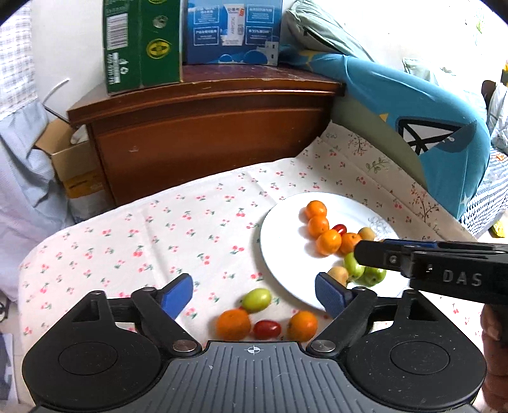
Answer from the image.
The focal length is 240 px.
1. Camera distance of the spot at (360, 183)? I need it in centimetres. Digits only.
39.1
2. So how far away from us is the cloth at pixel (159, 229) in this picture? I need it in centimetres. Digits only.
30.9
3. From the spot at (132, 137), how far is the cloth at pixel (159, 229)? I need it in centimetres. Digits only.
16.0
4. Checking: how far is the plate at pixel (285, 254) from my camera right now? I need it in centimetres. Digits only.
28.6
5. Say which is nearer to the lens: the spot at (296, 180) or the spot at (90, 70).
spot at (296, 180)
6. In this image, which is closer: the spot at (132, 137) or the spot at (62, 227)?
spot at (132, 137)
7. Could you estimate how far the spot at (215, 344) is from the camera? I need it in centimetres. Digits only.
6.2
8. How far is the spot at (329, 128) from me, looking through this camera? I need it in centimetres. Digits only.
43.9
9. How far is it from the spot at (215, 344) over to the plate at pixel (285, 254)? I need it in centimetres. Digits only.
23.0
